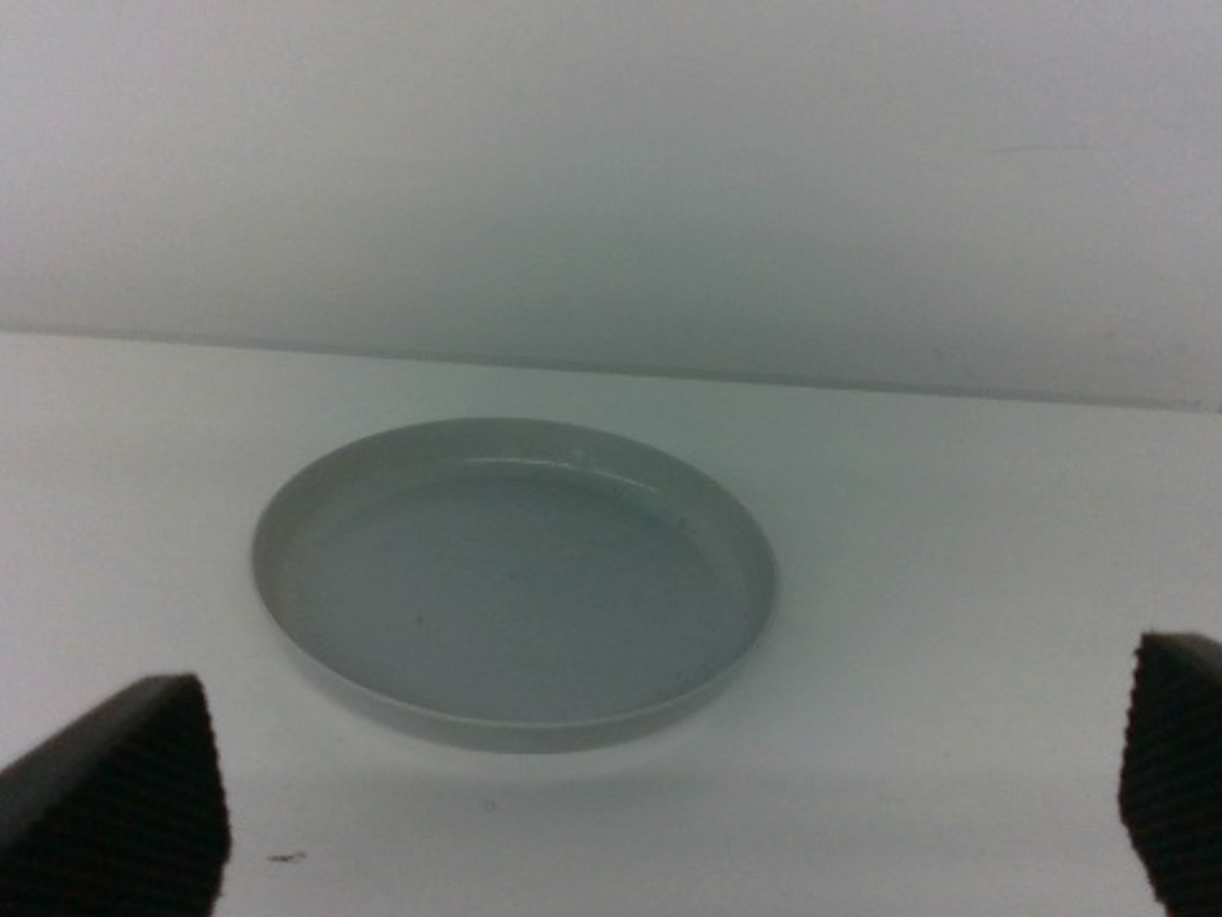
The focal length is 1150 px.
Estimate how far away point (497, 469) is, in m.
0.494
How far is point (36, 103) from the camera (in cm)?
55.2
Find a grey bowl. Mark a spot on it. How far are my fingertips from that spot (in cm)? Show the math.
Where the fingertips would meet: pixel (688, 775), depth ~ 11.9 cm
Grey bowl: pixel (512, 569), depth ~ 43.4 cm
Forward = object depth - fingertip depth = 43.4 - 11.9 = 31.5 cm
Right of the fingertips ~ -4.7 cm
Down from the fingertips ~ 0.8 cm
Straight-line distance = sqrt(forward**2 + right**2 + down**2) = sqrt(31.5**2 + (-4.7)**2 + 0.8**2) = 31.9 cm
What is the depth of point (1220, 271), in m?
0.653
